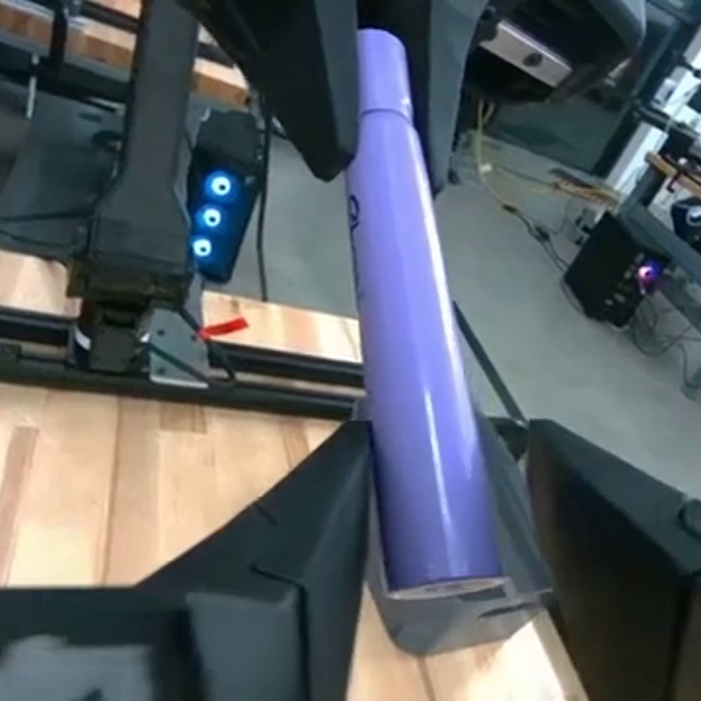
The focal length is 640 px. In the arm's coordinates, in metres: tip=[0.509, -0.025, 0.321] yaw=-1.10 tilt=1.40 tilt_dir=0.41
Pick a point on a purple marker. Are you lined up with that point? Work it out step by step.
Purple marker: at (441, 561)
Spot straight below the gripper: (463, 454)
Gap right in the picture ≈ -0.006 m
Gap up in the picture ≈ -0.024 m
Picture right, in the arm's axes = (cos(yaw), sin(yaw)) = (cos(-1.10), sin(-1.10)) = (0.454, -0.891)
Picture up, in the arm's axes = (-sin(yaw), cos(yaw)) = (0.891, 0.454)
Move = gap right · picture right + gap up · picture up = -0.006 · (0.454, -0.891) + (-0.024) · (0.891, 0.454) = (-0.024, -0.006) m
Goal = tip + move = (0.509, -0.025) + (-0.024, -0.006) = (0.485, -0.031) m
Distance to move = √((-0.024)² + (-0.006)²) = 0.025 m
Lined up (within 0.02 m)? 0.025 ≥ 0.02, so no
